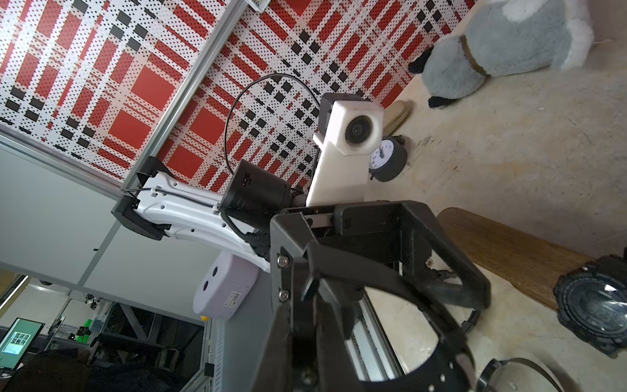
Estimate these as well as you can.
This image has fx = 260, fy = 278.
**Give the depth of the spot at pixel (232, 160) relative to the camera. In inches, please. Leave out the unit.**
26.7

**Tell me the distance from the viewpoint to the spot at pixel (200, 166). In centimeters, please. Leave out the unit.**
66.0

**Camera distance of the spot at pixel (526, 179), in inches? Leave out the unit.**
14.7

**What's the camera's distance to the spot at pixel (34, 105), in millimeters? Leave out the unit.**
502

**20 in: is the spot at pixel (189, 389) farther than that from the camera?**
Yes

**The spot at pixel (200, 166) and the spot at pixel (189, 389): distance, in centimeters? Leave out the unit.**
57.2

